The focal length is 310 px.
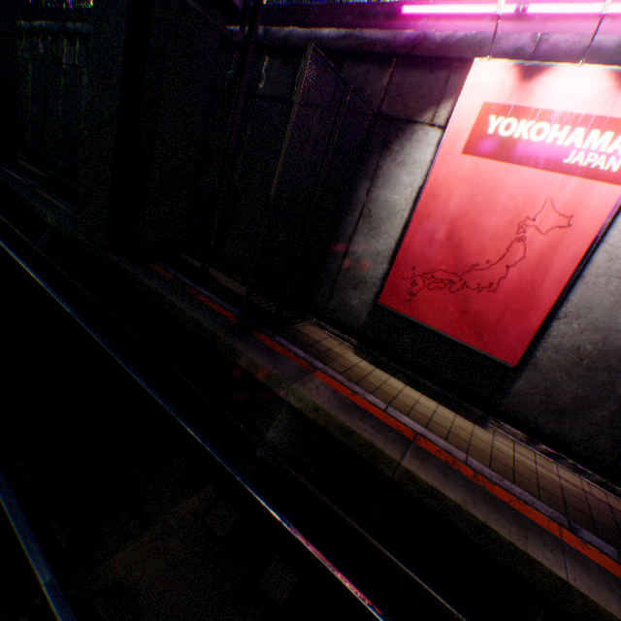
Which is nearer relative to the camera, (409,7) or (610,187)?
(610,187)

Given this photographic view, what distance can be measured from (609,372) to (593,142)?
11.7 feet

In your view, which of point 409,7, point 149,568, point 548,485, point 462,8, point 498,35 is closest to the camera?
point 149,568

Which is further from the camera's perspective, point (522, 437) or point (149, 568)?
point (522, 437)

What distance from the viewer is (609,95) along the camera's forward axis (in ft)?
13.9

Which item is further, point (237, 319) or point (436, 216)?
point (237, 319)

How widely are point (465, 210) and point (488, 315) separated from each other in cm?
187

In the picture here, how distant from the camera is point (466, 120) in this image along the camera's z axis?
518 centimetres

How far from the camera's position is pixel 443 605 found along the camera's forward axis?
372 cm

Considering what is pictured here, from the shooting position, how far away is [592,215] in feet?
14.7

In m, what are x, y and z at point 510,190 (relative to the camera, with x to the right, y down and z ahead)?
(3.21, -1.92, 4.97)

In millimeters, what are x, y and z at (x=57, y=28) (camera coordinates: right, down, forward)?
(-10774, -12014, 13234)

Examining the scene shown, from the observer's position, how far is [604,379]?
5.13 metres

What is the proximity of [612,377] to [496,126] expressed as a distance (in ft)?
14.8

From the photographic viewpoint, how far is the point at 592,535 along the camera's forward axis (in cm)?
412

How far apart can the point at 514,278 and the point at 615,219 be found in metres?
1.69

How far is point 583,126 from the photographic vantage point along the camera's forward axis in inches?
174

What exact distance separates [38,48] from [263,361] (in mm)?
20321

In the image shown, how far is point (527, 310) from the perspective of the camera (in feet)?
16.5

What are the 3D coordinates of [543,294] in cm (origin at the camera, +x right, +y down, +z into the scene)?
(368, -25, 489)

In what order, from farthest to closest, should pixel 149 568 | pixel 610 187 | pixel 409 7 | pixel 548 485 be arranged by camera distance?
pixel 409 7 → pixel 548 485 → pixel 610 187 → pixel 149 568

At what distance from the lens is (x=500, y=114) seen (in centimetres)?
493

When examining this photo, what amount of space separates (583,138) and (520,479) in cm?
510
